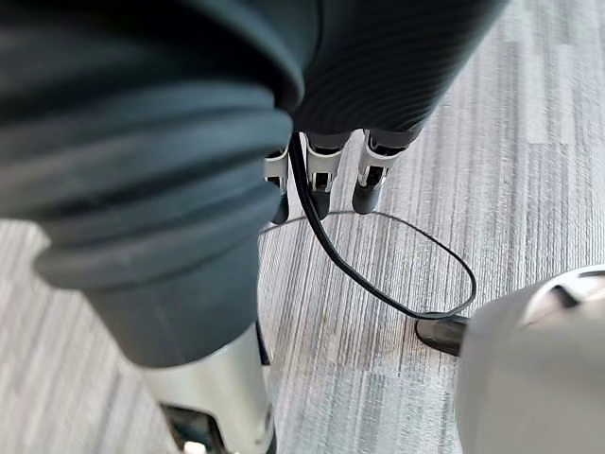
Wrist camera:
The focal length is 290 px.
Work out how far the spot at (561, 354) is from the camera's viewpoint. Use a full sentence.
The spot at (561, 354) is at a depth of 0.147 meters.
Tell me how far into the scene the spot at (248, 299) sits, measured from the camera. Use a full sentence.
From where the picture was taken, the spot at (248, 299) is about 0.070 meters away.
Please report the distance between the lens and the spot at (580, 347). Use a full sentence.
The depth of the spot at (580, 347) is 0.142 meters.
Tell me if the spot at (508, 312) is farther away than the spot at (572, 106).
no
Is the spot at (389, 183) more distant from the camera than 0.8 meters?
no
